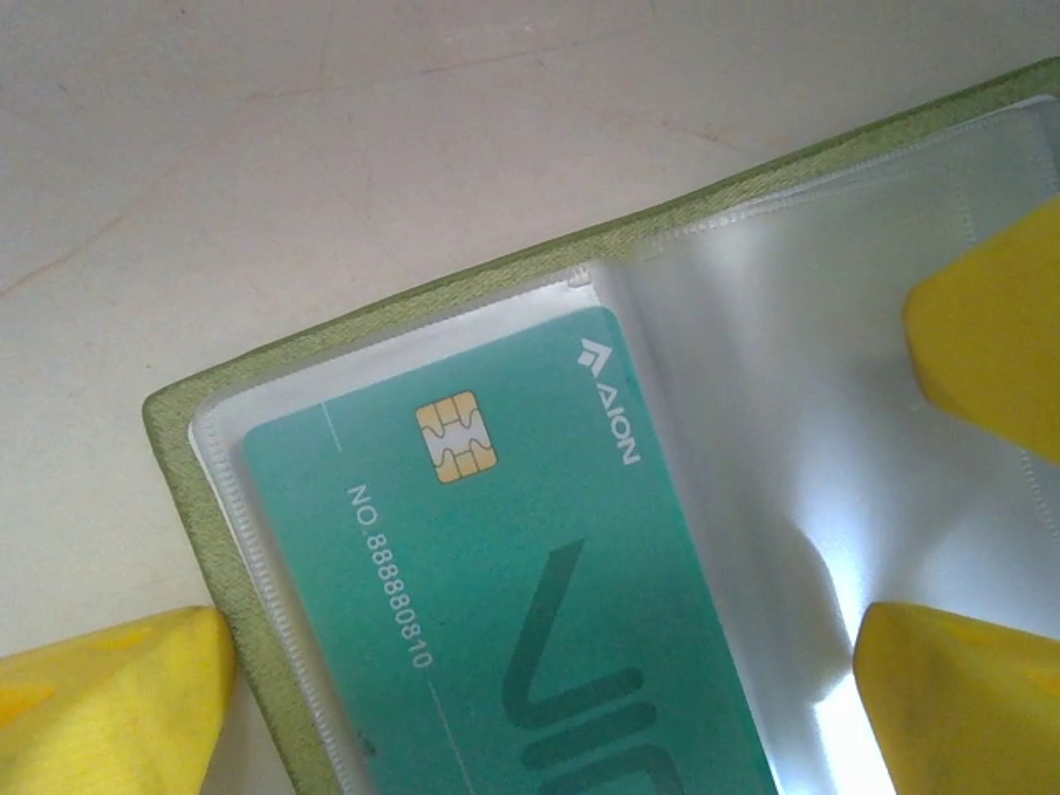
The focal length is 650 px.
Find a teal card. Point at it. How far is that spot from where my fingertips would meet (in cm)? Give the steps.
Where the fingertips would meet: pixel (541, 638), depth ≈ 9.4 cm
Teal card: pixel (472, 512), depth ≈ 9.3 cm
Ahead = object depth - fingertip depth = 9.3 - 9.4 = -0.1 cm
Right of the fingertips ≈ -1.0 cm
Down from the fingertips ≈ -1.8 cm
Total distance = sqrt(ahead^2 + right^2 + down^2) = sqrt((-0.1)^2 + (-1.0)^2 + (-1.8)^2) = 2.1 cm
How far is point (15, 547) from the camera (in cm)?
9.6
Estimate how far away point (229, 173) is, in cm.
9.8
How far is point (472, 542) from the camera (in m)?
0.093
